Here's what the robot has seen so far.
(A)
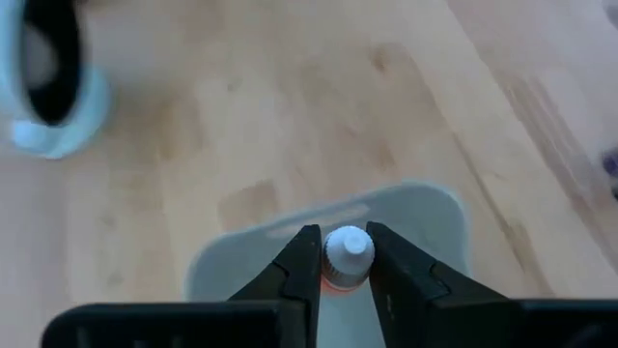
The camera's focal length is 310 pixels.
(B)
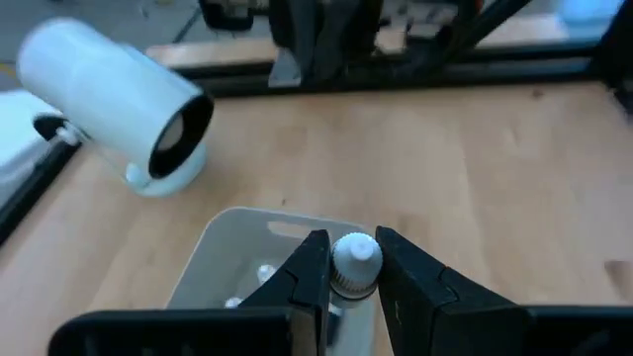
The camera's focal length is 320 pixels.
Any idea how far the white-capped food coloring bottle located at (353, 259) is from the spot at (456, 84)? 446 millimeters
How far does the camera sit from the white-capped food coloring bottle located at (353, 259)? 86 millimeters
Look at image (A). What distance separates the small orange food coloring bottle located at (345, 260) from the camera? 86 millimeters
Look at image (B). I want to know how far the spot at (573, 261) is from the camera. 280 millimeters
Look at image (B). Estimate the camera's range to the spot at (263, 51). 590 millimeters
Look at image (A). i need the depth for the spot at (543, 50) 224 millimeters
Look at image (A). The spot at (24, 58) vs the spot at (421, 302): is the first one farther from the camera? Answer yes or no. yes
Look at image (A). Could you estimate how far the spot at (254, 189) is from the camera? 241 millimeters
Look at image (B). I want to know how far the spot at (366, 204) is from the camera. 351 millimeters
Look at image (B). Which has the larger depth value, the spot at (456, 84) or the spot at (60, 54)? the spot at (456, 84)
